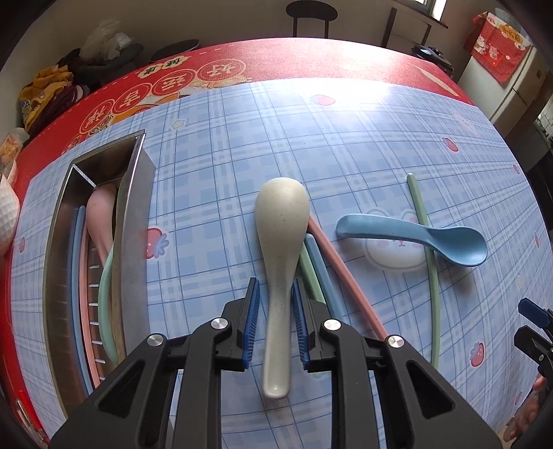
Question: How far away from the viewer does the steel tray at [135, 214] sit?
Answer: 0.120 metres.

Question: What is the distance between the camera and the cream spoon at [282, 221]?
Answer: 0.125 metres.

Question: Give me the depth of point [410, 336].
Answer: 0.114 metres.

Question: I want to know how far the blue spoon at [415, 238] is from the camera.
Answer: 0.123 metres.

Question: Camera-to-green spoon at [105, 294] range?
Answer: 0.104 metres.

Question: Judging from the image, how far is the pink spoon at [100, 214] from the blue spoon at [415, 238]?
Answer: 0.235 metres.

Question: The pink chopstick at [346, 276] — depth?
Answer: 0.126 metres.

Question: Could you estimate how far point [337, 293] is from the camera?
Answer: 0.128 metres.

